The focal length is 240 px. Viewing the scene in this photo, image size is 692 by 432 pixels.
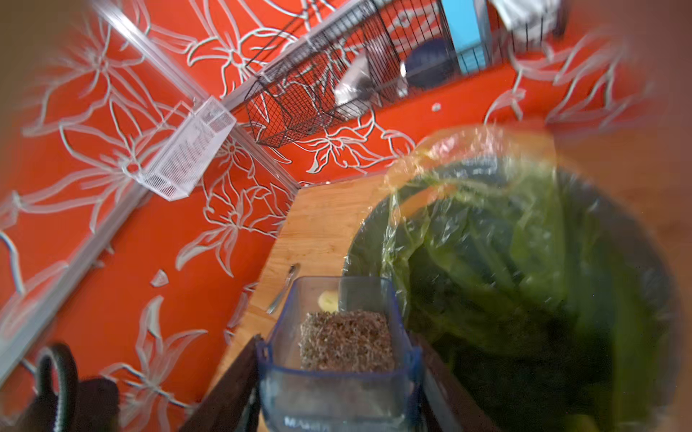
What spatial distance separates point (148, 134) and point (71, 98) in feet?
0.481

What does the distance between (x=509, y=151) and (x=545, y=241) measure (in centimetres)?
8.9

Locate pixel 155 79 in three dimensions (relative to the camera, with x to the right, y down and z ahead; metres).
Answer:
(-0.509, -0.341, 0.671)

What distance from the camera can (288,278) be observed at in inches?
29.58

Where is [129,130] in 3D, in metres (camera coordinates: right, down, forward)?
(-0.536, -0.192, 0.620)

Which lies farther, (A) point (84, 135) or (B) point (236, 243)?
(B) point (236, 243)

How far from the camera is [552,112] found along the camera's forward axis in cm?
50.1

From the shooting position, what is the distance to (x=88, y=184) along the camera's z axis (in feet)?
1.821

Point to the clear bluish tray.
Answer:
(337,389)

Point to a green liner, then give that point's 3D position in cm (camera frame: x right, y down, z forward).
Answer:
(525, 261), at (20.9, 5.4, 27.0)

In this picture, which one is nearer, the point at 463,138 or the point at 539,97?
the point at 463,138

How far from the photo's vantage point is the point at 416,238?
291mm

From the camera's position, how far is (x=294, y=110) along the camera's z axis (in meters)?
0.668

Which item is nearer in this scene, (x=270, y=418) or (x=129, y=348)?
(x=270, y=418)

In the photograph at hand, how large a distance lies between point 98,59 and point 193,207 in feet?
1.278

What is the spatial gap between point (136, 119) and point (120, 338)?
513mm

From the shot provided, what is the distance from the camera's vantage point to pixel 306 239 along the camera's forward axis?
81.4cm

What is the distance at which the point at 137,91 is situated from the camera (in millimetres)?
639

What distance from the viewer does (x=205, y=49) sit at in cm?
61.1
